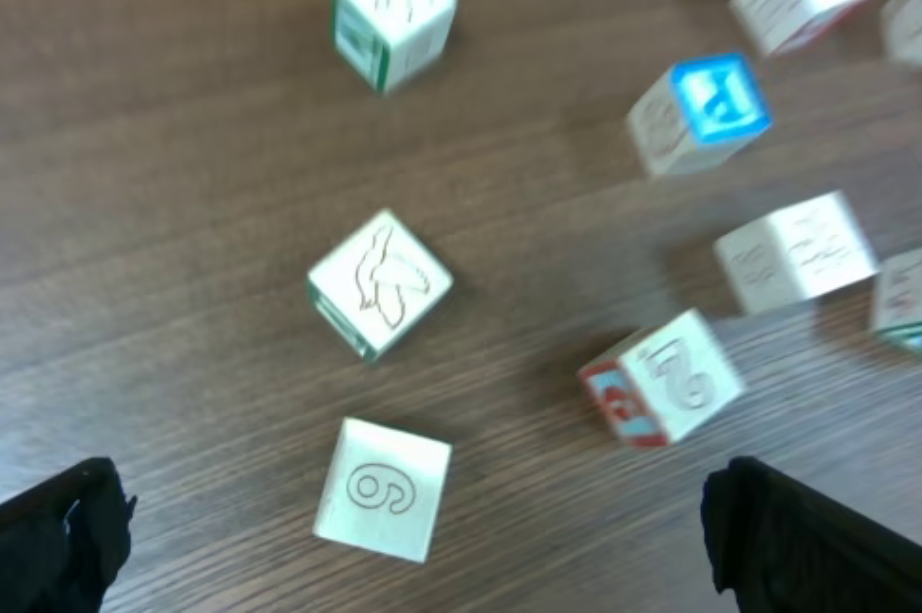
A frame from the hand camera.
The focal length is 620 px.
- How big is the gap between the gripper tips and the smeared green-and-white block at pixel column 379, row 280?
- 0.083m.
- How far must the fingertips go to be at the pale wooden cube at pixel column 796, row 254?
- 0.162m.
